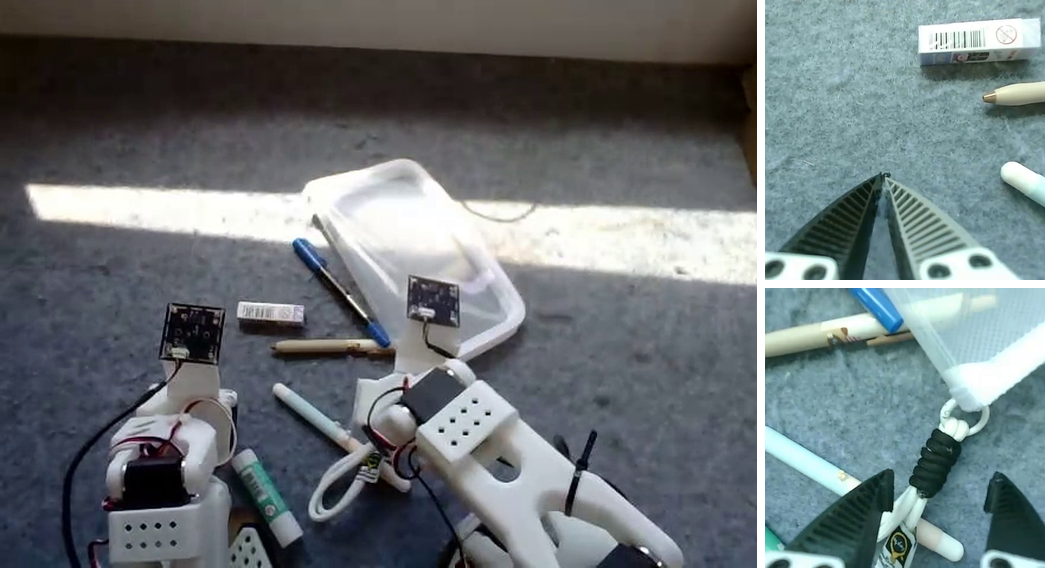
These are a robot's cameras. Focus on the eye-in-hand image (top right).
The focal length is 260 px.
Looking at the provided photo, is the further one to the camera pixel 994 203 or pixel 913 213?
pixel 994 203

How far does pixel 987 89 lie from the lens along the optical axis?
142 millimetres

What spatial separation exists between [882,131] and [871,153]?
0.014 meters

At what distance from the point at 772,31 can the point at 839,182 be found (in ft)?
0.343

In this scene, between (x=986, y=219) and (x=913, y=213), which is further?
(x=986, y=219)

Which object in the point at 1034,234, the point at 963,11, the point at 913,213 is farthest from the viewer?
the point at 963,11

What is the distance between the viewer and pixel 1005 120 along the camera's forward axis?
0.139 metres

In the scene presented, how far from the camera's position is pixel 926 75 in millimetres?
147

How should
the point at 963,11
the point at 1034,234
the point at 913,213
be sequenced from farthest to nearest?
the point at 963,11 > the point at 1034,234 > the point at 913,213

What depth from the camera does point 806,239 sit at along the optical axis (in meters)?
0.085

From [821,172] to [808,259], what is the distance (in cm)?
8.0

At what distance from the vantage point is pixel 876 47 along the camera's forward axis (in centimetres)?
15.3

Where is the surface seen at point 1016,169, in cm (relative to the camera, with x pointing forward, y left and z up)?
(12.8, -5.3, -1.4)

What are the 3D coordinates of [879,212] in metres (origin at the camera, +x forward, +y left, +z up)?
(0.133, 0.013, -0.037)

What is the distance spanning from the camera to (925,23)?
0.499 ft

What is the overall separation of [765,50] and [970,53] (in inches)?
4.86

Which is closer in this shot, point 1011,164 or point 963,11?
point 1011,164

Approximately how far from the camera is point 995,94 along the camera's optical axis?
0.434ft

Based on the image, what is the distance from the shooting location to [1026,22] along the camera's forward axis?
0.129 metres

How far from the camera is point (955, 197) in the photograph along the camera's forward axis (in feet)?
0.447

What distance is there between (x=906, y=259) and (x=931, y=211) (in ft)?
0.080

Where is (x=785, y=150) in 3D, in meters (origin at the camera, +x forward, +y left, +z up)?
(0.151, 0.069, -0.006)
